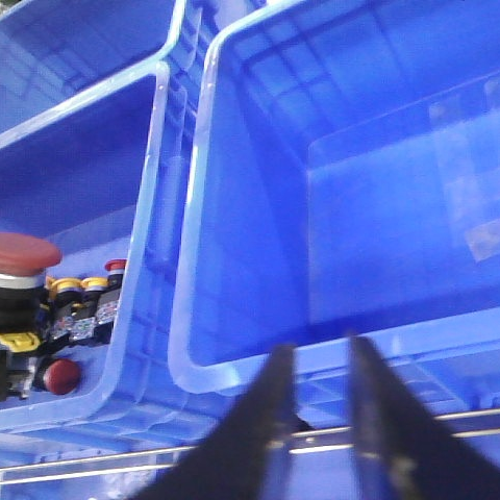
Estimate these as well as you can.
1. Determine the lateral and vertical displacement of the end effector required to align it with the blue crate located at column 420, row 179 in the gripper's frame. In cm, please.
right: 10.0 cm and down: 4.5 cm
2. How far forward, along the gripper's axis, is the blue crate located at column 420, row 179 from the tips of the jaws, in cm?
roughly 36.8 cm
